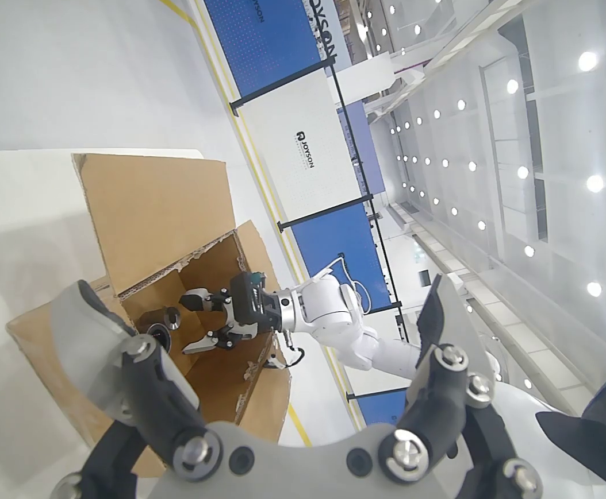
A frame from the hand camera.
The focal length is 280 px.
Query: What's the depth to the white ceiling located at (555, 132)?
Result: 14 feet
Query: Is point (422, 234) more remote from the camera than point (34, 47)? Yes or no?
Result: yes
Query: distance camera point (545, 226)
Result: 16 feet
Query: What's the z-distance of point (15, 102) from the camera?
Result: 3 feet
Query: whether point (263, 140) is farther from the viewer than point (424, 231)
Yes or no?
Result: no
Query: If I'm looking through this camera, how far away is point (276, 77)?
Result: 9 feet
